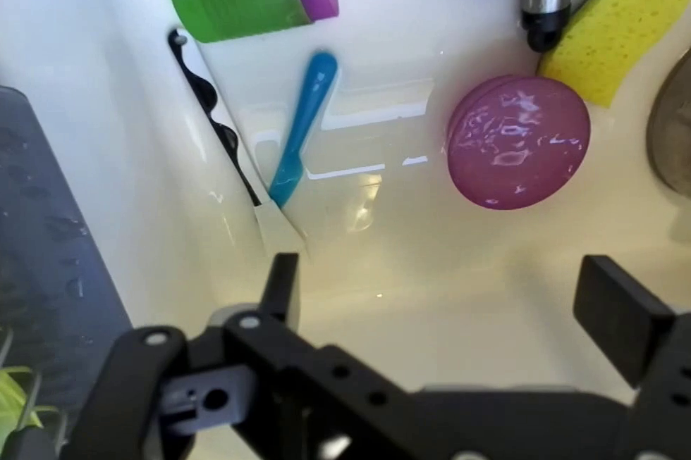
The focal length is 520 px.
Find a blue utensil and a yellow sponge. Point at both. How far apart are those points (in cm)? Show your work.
Blue utensil: at (304, 125), depth ≈ 44.8 cm
Yellow sponge: at (620, 30), depth ≈ 41.2 cm
Gap in the image plane ≈ 26.3 cm
Depth gap = 44.8 - 41.2 = 3.6 cm
Straight-line distance = sqrt(gap in the image plane^2 + depth gap^2) = sqrt(26.3^2 + 3.6^2) = 26.5 cm
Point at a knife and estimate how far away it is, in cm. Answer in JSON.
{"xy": [213, 108], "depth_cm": 42.9}
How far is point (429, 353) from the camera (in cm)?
51.9
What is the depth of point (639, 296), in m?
0.129
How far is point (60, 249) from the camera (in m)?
0.275
